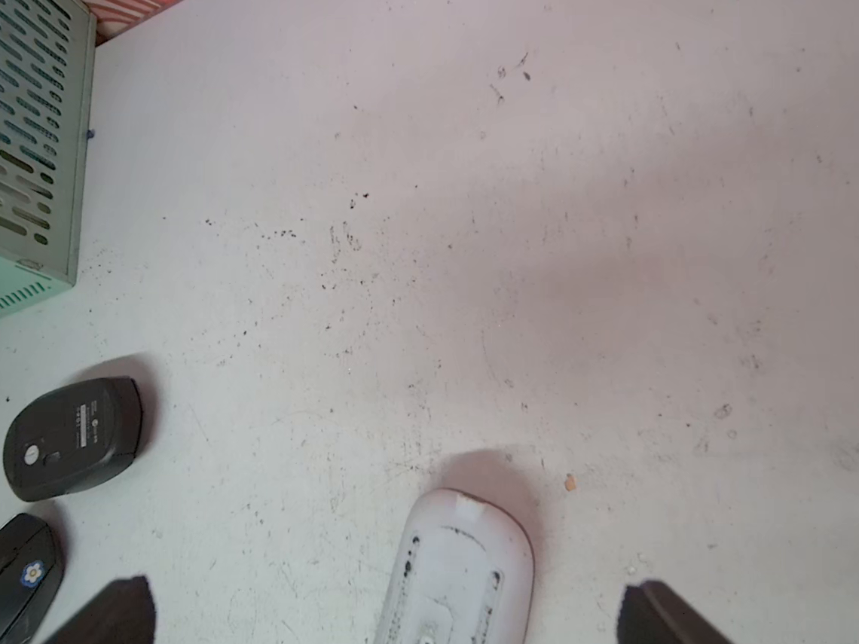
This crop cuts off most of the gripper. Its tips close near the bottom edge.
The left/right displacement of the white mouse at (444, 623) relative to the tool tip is 1.7 centimeters right.
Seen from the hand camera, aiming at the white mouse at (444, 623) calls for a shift down.
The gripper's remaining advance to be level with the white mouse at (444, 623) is 6.2 centimeters.
